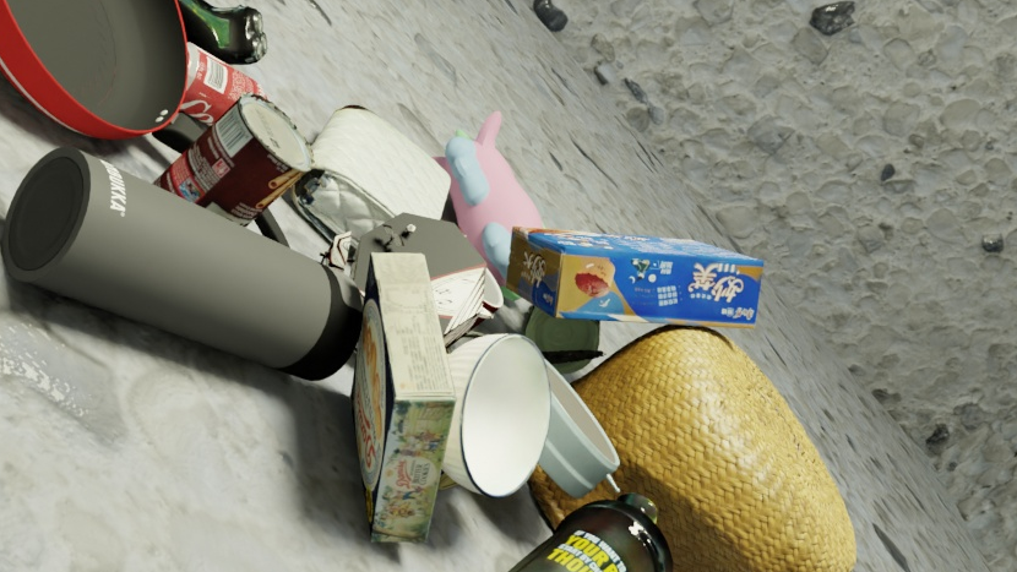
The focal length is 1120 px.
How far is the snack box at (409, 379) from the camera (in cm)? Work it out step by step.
Edge pixels: (402, 253), (402, 542)
Actual size across the line of sight ≈ 19.8 cm
Size in the image = 542 - 253 = 289 px
Distance = focal length · actual size / size in the image = 1120 · 19.8 / 289 = 76.7 cm
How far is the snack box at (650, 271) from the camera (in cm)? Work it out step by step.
Edge pixels: (509, 271), (761, 287)
Actual size across the line of sight ≈ 24.8 cm
Size in the image = √((761 - 509)² + (287 - 271)²) = 253 px
Distance = focal length · actual size / size in the image = 1120 · 24.8 / 253 = 109.8 cm
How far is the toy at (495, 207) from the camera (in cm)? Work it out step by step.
Edge pixels: (450, 139), (505, 284)
Actual size across the line of sight ≈ 17.7 cm
Size in the image = √((505 - 450)² + (284 - 139)²) = 155 px
Distance = focal length · actual size / size in the image = 1120 · 17.7 / 155 = 127.9 cm
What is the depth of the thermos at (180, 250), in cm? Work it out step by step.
Edge pixels: (9, 204), (359, 327)
Actual size across the line of sight ≈ 23.9 cm
Size in the image = √((359 - 9)² + (327 - 204)²) = 371 px
Distance = focal length · actual size / size in the image = 1120 · 23.9 / 371 = 72.2 cm
